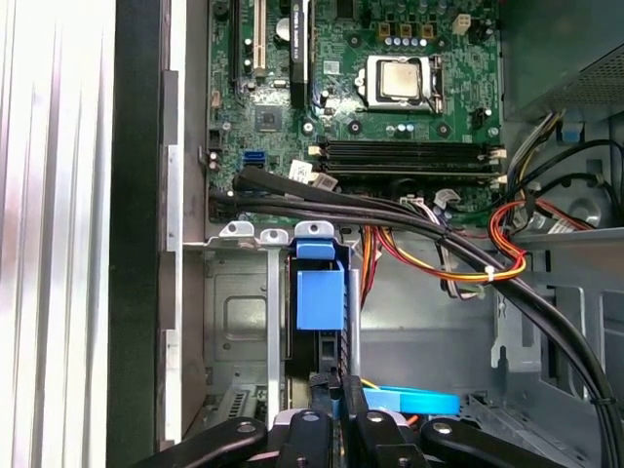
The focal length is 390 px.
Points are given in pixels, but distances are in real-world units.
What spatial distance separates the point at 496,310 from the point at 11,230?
15.35 inches

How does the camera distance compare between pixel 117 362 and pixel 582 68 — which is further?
pixel 582 68

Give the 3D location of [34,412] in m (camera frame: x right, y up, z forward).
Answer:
(-0.228, -0.143, 0.313)

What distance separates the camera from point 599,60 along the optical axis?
23.6 cm

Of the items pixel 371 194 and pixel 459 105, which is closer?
pixel 371 194

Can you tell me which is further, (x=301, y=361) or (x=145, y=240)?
(x=301, y=361)

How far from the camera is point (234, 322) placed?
32.0 cm

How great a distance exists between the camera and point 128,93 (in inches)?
6.06

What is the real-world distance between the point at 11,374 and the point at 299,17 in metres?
0.36

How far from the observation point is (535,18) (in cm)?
29.2

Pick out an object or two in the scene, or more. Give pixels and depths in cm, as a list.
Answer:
- disk [320,298]: 17.1 cm

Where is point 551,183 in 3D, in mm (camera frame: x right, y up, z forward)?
(210, 49, 336)

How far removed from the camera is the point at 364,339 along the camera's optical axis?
0.33m

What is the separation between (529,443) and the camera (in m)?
0.24

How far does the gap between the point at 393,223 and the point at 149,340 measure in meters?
0.16

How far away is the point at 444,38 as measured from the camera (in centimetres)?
32.8

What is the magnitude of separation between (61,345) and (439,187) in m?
0.34

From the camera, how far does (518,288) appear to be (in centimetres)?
23.5
